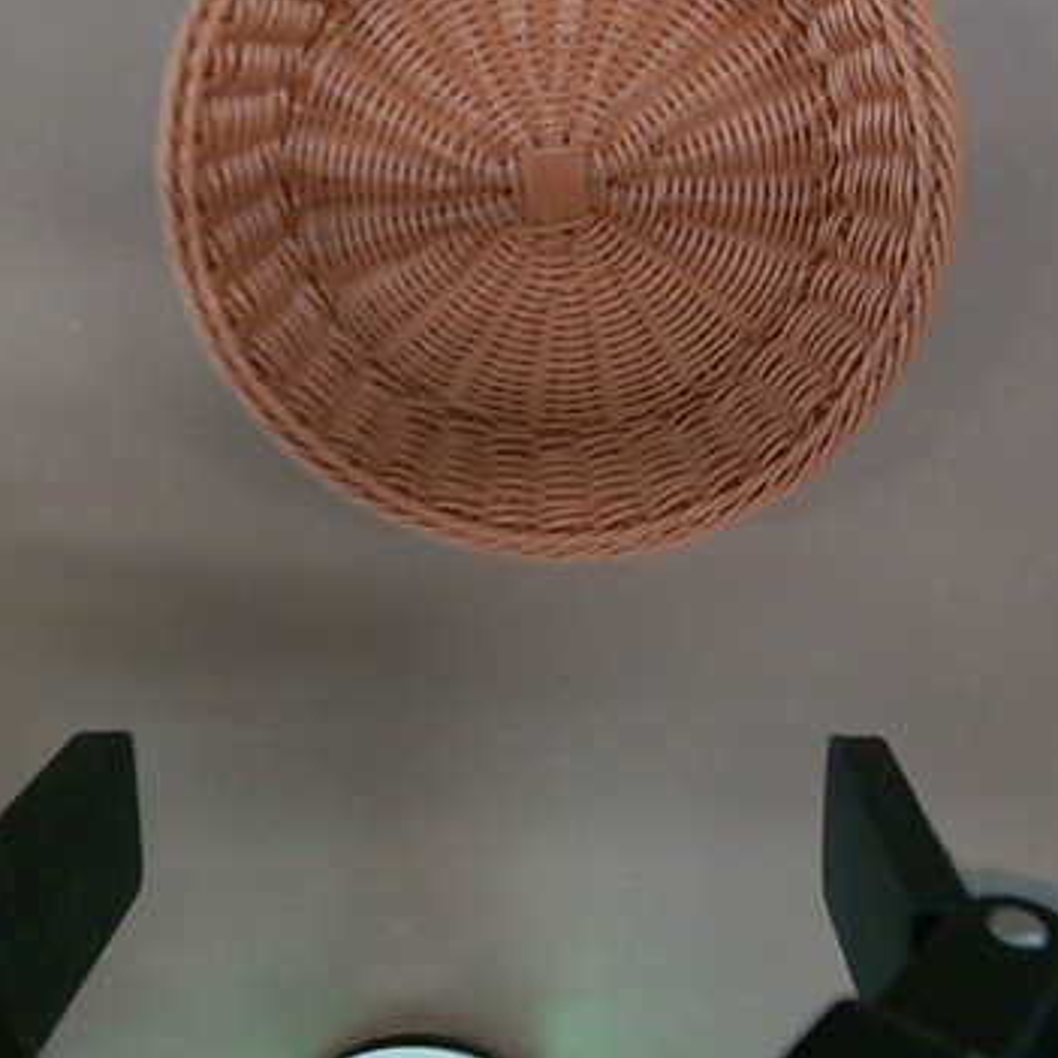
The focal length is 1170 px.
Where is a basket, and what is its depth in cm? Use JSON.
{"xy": [559, 113], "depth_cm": 45.6}
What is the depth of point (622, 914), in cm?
61.1
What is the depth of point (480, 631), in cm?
55.3
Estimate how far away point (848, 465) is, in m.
0.521
